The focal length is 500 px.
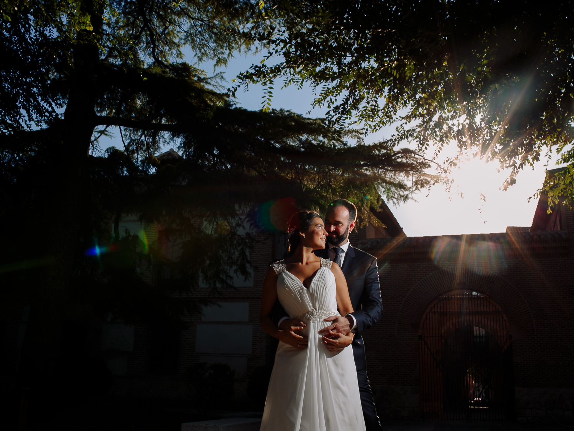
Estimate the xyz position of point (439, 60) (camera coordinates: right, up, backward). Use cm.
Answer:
(223, 226, -731)

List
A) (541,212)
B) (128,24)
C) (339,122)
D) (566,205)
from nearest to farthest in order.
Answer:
(339,122)
(128,24)
(566,205)
(541,212)

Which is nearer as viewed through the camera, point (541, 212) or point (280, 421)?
point (280, 421)

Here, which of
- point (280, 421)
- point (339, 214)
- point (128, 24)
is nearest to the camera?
point (280, 421)

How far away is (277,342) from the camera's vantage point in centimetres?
331

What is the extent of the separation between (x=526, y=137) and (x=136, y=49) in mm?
7974

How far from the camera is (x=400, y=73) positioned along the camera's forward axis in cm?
807

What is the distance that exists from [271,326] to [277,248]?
15.1 metres

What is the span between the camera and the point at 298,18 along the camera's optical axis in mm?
8586

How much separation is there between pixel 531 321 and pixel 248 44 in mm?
10479

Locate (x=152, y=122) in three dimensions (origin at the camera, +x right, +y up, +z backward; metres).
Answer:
(-2.78, 1.91, -10.30)

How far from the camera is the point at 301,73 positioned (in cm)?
848

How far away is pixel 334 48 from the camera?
7.88m

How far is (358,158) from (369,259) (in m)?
5.69

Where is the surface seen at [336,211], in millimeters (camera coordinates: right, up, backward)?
(332, 26, -3368)

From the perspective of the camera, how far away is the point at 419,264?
15088 mm

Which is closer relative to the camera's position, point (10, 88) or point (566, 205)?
point (10, 88)

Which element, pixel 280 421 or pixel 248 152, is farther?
pixel 248 152

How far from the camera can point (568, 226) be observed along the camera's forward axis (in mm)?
14316

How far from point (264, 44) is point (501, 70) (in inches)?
152

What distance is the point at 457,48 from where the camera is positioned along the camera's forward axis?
23.0 ft

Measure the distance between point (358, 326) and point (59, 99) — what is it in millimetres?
7187

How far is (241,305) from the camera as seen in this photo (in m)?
17.6
